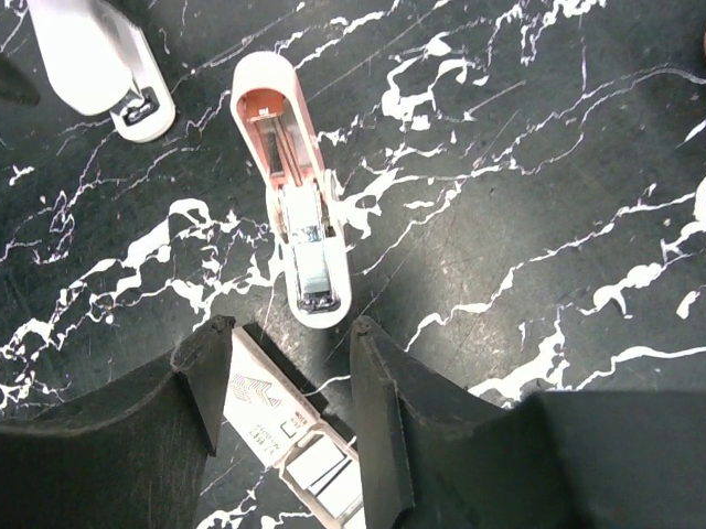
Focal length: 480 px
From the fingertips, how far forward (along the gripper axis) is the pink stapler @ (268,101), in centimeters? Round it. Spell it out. six centimetres
